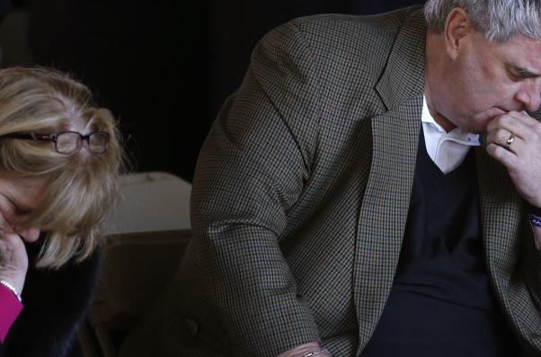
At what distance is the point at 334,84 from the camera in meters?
4.64

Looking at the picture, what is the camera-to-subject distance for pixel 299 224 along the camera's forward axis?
4.72m

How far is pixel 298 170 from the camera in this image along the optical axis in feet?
15.1

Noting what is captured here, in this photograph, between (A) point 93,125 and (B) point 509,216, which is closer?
(A) point 93,125

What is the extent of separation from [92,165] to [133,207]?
213 cm

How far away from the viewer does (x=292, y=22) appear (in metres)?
4.78

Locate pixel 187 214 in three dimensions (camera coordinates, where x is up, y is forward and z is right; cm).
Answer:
(-10, 609, -22)

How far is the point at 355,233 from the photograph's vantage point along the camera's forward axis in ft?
14.9

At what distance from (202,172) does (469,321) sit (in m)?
0.67

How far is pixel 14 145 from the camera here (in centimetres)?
380

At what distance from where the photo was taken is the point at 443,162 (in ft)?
16.2

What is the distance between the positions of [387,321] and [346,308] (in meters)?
0.15

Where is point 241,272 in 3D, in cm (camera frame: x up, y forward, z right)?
(-18, 441, -6)

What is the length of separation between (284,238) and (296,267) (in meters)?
0.15

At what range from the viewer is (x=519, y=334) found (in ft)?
15.7

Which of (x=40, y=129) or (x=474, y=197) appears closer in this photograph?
(x=40, y=129)

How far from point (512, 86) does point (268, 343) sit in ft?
2.52

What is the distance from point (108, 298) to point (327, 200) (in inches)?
46.4

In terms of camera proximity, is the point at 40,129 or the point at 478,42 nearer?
the point at 40,129

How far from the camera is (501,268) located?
483cm

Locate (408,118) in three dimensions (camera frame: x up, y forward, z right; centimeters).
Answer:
(12, 468, 28)
